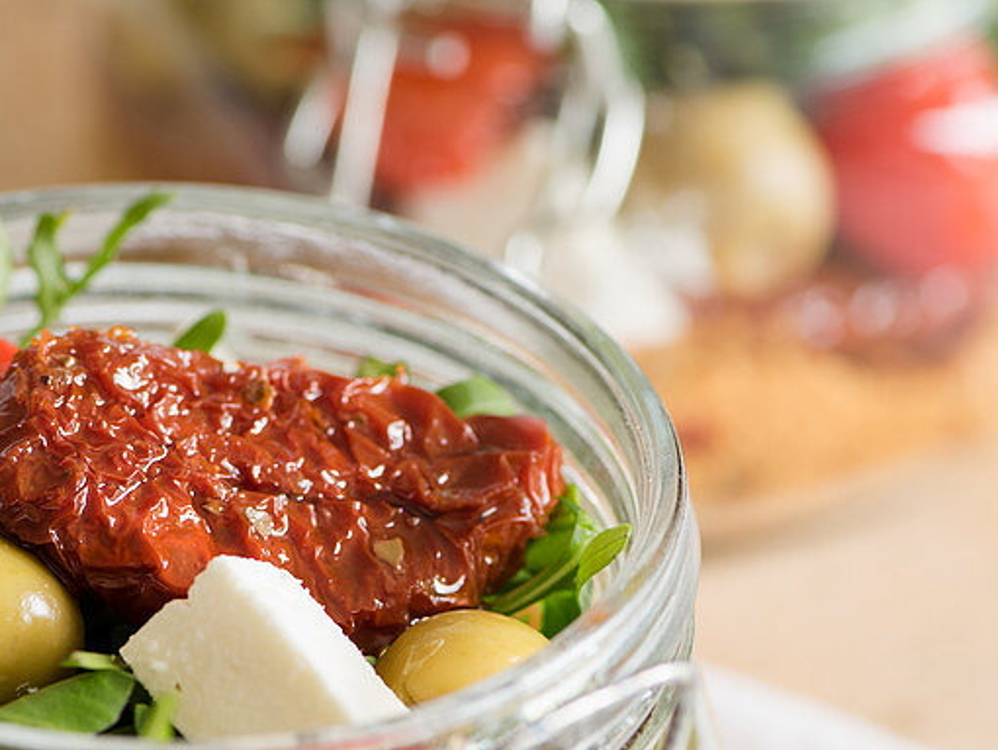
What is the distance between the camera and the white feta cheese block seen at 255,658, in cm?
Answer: ~28.7 cm
